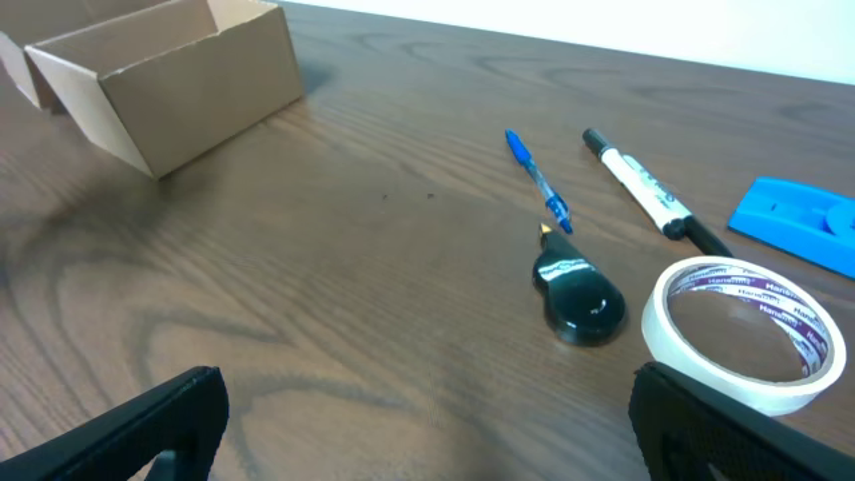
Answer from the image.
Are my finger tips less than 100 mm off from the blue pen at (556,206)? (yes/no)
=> No.
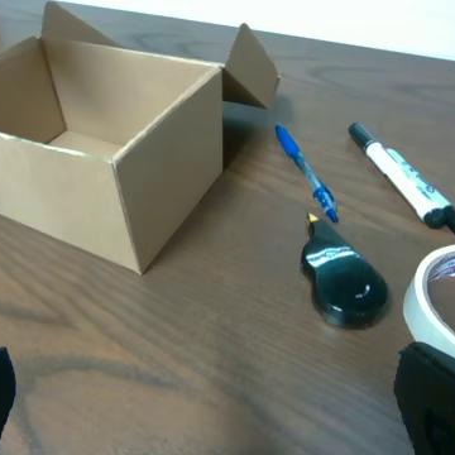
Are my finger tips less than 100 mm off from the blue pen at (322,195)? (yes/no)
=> No.
